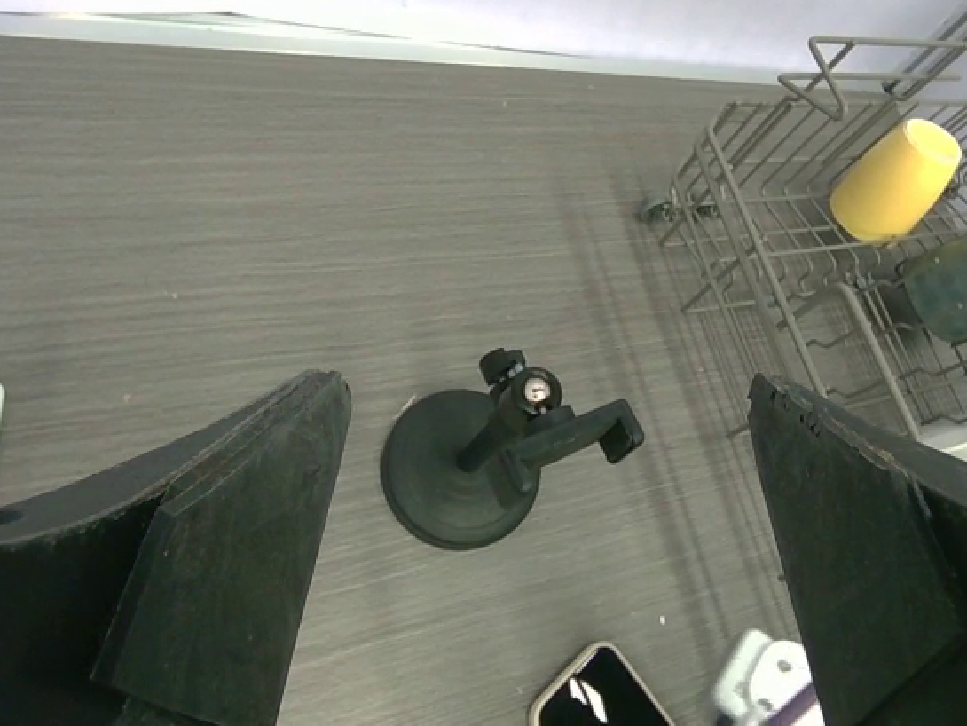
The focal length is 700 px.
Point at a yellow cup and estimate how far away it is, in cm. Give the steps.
Location: (898, 180)
Opposite edges: (867, 153), (928, 210)
Span in the image = sqrt((928 - 867)^2 + (210 - 153)^2) = 83 px
Physical span ≈ 7.6 cm
Distance from the camera = focal length * physical span / span in the image = 700 * 7.6 / 83 = 64.1 cm
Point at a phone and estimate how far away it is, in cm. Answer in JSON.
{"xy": [598, 691], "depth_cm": 45.5}
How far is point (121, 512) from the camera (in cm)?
7.5
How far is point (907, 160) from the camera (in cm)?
60.8
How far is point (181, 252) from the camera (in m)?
0.492
